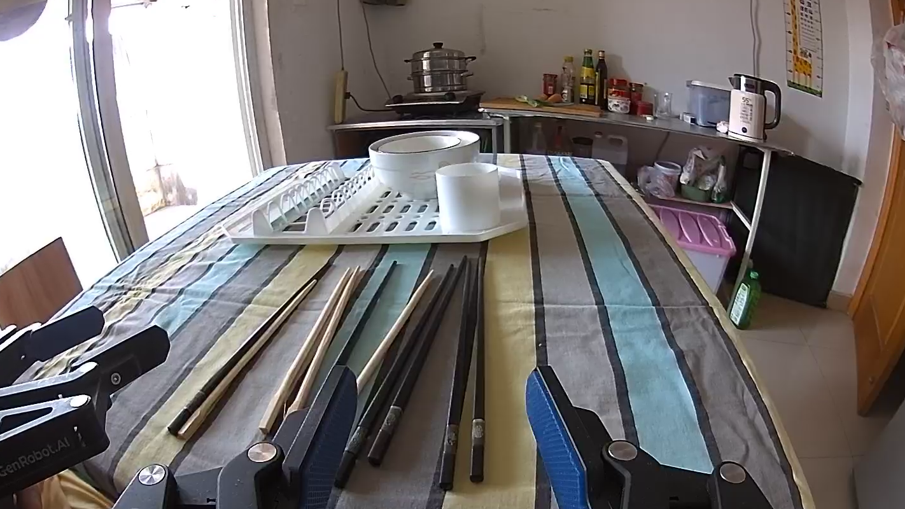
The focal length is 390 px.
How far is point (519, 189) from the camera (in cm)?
51.9
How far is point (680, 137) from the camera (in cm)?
144.3
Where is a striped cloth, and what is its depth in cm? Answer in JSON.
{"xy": [591, 294], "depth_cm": 31.6}
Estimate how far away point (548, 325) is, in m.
0.285
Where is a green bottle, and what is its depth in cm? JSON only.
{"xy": [746, 296], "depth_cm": 116.9}
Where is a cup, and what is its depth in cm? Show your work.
Location: (467, 188)
Opposite edges: (438, 200), (498, 195)
Size in pixels = sqrt((498 - 438)^2 + (200 - 195)^2) = 60 px
Actual size ≈ 6.3 cm
Distance from the camera = focal length * actual size / size in pixels = 390 * 6.3 / 60 = 41.0 cm
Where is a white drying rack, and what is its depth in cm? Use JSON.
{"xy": [389, 216], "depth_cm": 47.8}
